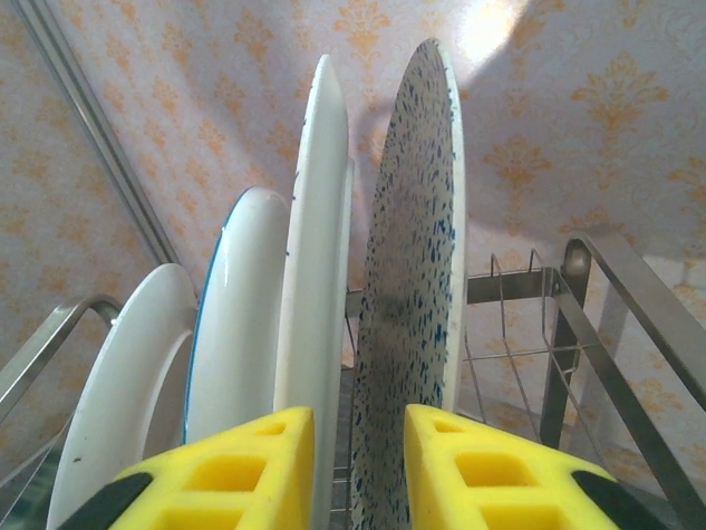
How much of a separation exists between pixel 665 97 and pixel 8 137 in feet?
2.77

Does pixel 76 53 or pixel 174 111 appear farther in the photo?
pixel 76 53

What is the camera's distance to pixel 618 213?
35.4 cm

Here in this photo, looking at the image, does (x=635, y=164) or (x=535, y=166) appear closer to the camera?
(x=635, y=164)

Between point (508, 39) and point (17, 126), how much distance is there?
28.90 inches

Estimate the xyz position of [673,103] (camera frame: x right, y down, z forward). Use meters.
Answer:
(0.218, -0.110, 0.290)

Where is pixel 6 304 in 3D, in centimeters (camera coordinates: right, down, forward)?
(-57.2, 6.4, 71.9)

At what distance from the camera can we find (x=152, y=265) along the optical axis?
0.92 metres

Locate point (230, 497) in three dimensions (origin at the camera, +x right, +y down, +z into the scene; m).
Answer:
(-0.016, 0.031, 0.059)

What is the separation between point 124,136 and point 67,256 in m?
0.24

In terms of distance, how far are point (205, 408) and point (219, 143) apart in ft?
1.77

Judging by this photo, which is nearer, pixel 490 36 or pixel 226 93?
pixel 490 36

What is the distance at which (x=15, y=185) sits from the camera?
0.69 metres

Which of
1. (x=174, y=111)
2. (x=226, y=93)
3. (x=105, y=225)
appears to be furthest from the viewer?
(x=105, y=225)

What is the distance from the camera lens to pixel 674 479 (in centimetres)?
20.5

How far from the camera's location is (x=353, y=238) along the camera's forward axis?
56.5cm

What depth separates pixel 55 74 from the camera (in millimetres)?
694

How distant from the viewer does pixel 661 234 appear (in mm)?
344

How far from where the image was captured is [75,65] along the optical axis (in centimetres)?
69.7

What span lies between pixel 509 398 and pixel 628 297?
0.38 metres

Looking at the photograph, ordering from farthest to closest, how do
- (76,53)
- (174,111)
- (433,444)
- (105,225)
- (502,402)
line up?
(105,225), (76,53), (174,111), (502,402), (433,444)

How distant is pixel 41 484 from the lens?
272 millimetres

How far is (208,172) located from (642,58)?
0.57 metres
